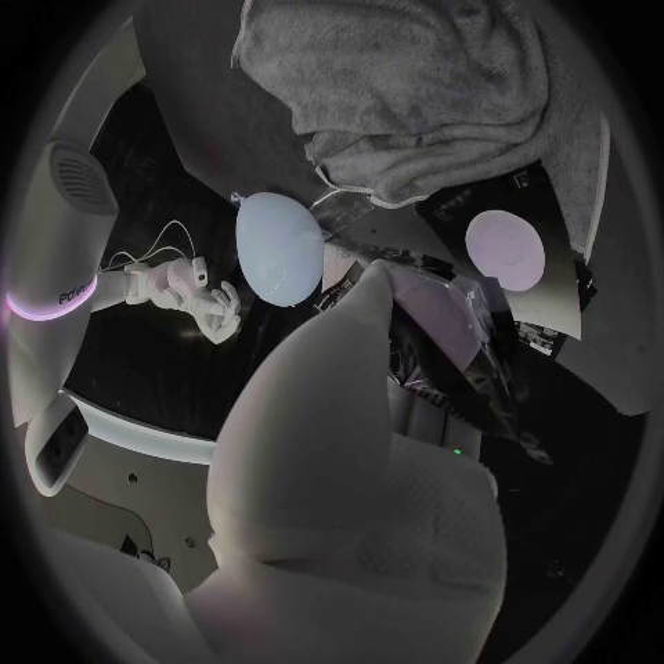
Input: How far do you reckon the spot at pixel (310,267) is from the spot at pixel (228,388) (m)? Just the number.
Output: 1.56
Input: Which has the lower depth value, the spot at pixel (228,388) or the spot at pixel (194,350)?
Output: spot at pixel (194,350)
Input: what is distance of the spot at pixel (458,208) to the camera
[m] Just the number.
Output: 0.13
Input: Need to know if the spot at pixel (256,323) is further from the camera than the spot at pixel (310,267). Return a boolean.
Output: True
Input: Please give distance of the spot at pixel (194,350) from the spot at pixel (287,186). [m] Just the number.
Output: 1.39
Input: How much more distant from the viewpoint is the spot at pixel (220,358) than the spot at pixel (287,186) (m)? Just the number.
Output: 1.07
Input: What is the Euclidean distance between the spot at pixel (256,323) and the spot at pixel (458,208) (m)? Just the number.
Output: 1.51
